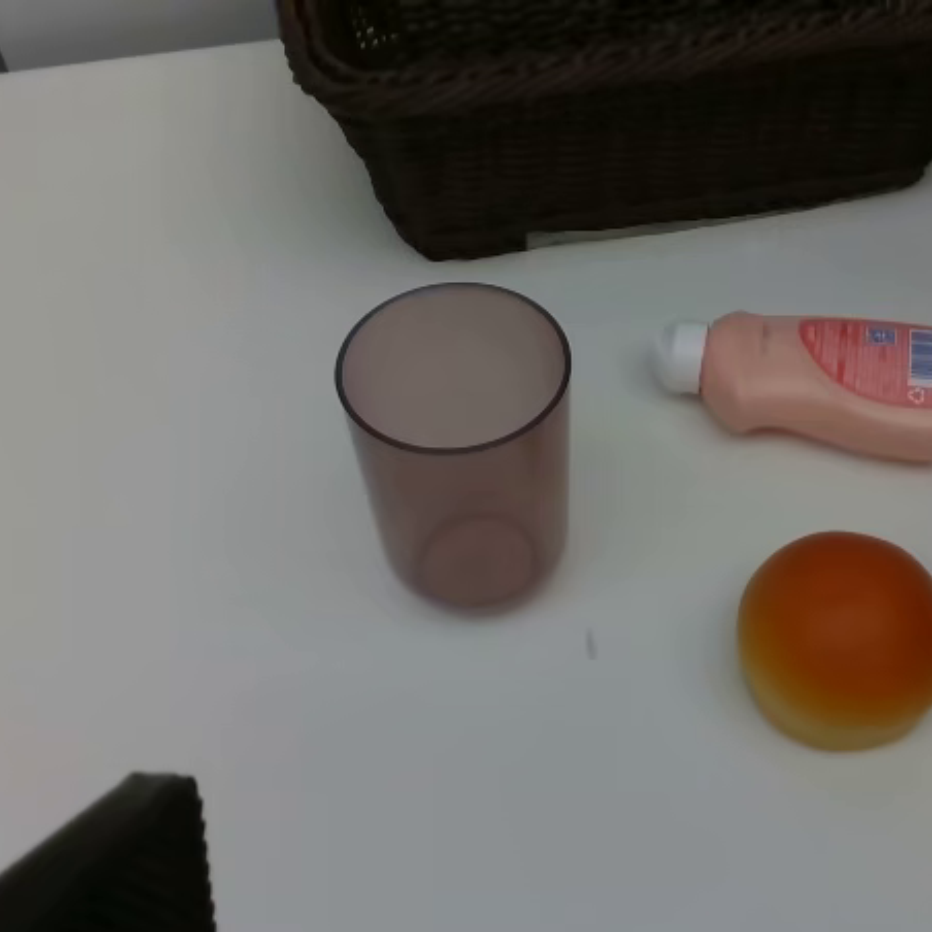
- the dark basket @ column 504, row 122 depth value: 18.3 in
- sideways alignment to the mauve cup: left 1.6 in
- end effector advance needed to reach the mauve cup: 10.7 in
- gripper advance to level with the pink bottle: 12.8 in
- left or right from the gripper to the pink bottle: right
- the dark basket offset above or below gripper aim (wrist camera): up 0.9 in
